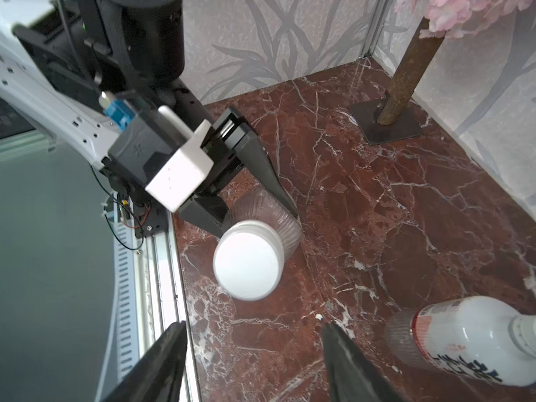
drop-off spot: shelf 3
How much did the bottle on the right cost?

The photo doesn't show its price, so I can't tell.

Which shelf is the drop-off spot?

Shelf 3

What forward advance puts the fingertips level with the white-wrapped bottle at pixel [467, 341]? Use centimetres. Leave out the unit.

8.1

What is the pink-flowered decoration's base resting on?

Its dark, flat base is on the reddish-brown marbled surface.

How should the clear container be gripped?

Gently around its sides, without squeezing hard.

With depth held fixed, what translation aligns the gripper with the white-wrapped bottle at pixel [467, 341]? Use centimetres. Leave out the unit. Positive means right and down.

21.1, 12.6

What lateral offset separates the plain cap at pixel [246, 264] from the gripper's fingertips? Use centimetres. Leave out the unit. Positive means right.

-0.4

